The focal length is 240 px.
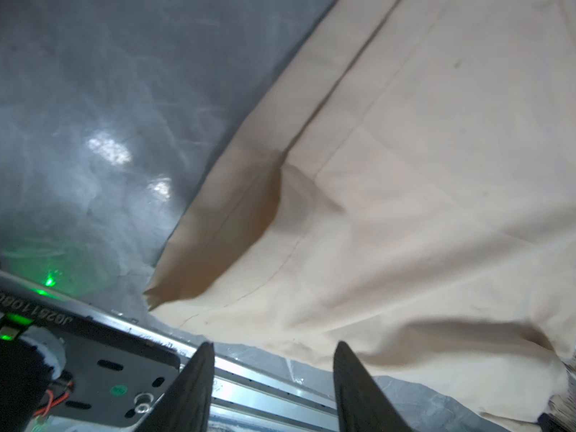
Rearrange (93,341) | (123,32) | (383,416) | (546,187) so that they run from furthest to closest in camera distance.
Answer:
(546,187) > (93,341) > (123,32) > (383,416)

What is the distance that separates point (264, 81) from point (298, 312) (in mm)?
134

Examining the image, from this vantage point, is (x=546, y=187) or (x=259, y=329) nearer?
(x=259, y=329)

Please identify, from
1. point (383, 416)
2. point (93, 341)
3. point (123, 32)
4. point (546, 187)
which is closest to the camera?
point (383, 416)

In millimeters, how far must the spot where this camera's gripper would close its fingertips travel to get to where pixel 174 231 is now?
87

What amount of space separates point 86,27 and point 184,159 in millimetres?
59

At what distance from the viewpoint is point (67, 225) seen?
12.0 centimetres

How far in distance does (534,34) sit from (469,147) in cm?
6.3

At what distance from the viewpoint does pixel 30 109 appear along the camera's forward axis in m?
0.10

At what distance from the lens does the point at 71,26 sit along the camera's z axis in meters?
0.09

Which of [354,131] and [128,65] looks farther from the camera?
[354,131]

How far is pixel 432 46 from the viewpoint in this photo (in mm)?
136

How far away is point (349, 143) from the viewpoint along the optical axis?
145mm

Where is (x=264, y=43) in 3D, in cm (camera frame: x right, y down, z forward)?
(-1.1, -7.6, 11.4)

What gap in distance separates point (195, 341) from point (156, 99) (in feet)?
0.50

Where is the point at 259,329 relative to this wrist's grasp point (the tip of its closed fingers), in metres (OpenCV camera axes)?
(-0.013, 0.019, 0.066)

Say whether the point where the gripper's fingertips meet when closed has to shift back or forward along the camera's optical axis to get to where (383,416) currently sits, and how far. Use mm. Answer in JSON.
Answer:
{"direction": "back", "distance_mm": 32}

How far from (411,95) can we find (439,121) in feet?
0.09

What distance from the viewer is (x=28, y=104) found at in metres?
0.10

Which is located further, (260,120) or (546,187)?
(546,187)

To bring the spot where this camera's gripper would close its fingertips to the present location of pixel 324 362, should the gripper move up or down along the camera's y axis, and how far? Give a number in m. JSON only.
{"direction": "down", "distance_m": 0.065}

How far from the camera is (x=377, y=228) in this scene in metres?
0.17

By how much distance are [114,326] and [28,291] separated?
4.9 centimetres

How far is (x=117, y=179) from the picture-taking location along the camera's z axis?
0.12 m

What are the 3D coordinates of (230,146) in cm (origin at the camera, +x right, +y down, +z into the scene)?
(-3.1, -3.4, 12.8)

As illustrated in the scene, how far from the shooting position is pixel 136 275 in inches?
5.59

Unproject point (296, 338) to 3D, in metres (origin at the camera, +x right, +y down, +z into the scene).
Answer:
(0.006, 0.084, 0.176)
